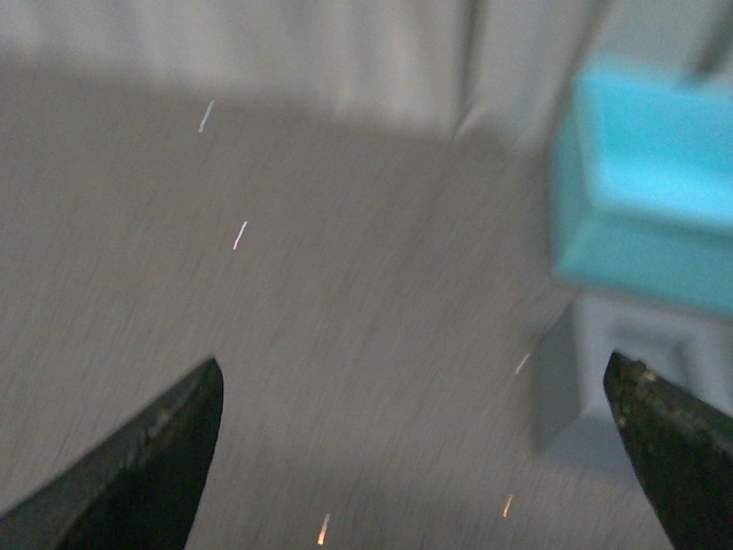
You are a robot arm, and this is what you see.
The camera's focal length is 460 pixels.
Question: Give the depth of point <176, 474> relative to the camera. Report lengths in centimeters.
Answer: 7.8 cm

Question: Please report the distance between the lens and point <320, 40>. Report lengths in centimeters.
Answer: 53.3 cm

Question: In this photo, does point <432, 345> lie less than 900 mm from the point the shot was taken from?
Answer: yes

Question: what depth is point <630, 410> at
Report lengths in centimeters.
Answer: 9.2 cm

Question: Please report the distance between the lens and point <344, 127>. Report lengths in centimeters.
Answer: 58.1 cm

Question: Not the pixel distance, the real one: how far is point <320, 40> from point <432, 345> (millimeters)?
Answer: 386 mm

